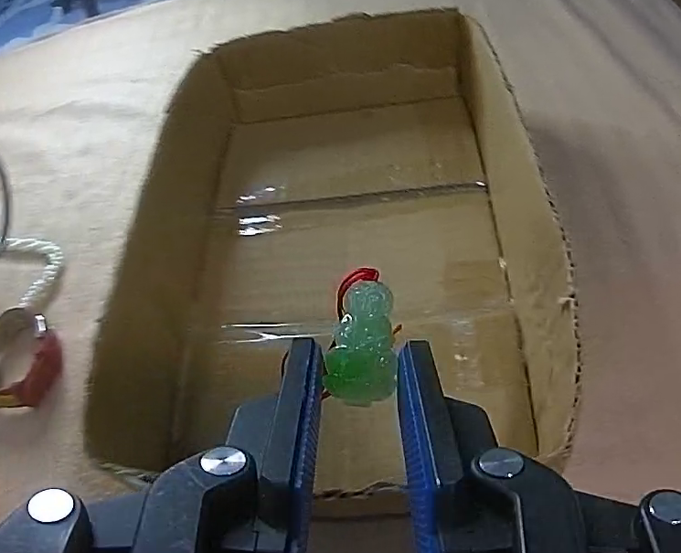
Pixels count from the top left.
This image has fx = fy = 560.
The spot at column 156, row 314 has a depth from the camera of 24.6 centimeters.
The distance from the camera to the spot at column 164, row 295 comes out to 25.5 centimeters.
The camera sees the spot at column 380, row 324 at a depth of 13.2 centimeters.
